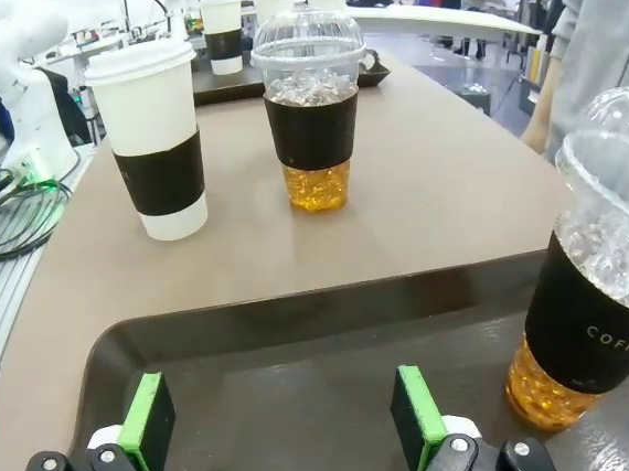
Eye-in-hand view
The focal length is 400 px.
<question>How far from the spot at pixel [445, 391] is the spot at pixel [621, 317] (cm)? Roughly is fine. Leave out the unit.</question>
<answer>12</answer>
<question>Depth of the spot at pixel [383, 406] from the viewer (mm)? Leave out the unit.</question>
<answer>207</answer>
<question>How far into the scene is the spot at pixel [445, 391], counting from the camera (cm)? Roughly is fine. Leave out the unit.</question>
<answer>21</answer>
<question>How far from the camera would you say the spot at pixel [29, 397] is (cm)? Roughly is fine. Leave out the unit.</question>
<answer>21</answer>
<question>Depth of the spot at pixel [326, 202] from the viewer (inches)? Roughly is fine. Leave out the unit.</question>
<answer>14</answer>
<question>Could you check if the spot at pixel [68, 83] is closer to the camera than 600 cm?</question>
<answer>Yes.</answer>
